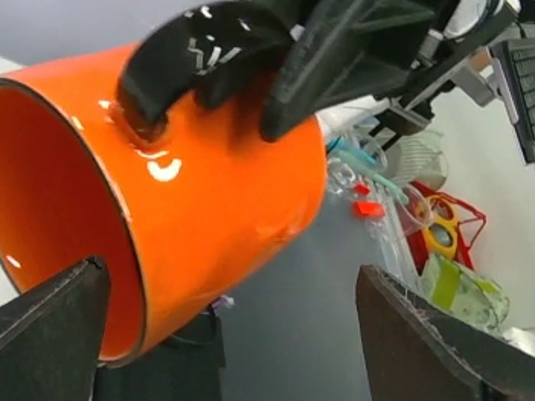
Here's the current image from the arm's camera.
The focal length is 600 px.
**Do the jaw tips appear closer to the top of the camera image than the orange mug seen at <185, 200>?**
No

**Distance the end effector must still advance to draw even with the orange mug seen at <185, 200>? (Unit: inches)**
About 0.4 in

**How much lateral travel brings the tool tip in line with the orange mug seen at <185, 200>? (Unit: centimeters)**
1.0 cm left

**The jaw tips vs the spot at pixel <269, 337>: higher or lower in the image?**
Higher

